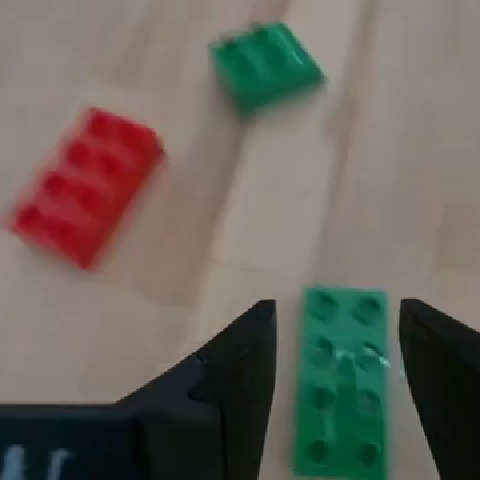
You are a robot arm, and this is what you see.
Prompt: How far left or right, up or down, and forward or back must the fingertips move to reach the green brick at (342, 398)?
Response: Approximately 0.2 cm right, 2.7 cm down and 0.2 cm forward.

